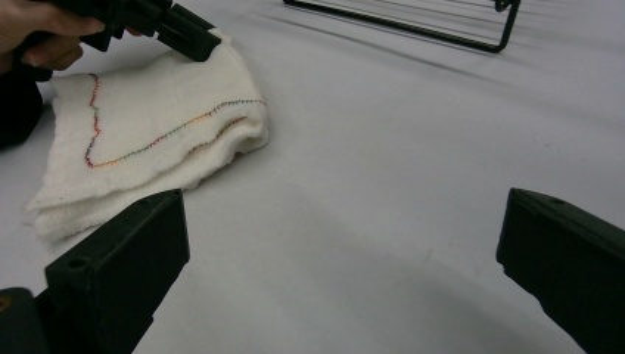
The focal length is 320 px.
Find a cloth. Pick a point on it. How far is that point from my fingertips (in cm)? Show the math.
Where the fingertips would meet: pixel (337, 195), depth: about 11.2 cm
Cloth: pixel (156, 121), depth: about 19.9 cm
Forward = object depth - fingertip depth = 19.9 - 11.2 = 8.7 cm
Right of the fingertips: about -10.6 cm
Down from the fingertips: about -4.1 cm
Total distance = sqrt(forward^2 + right^2 + down^2) = sqrt(8.7^2 + (-10.6)^2 + (-4.1)^2) = 14.3 cm
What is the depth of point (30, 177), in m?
0.22
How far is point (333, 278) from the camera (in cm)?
13.5
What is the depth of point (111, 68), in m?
0.29
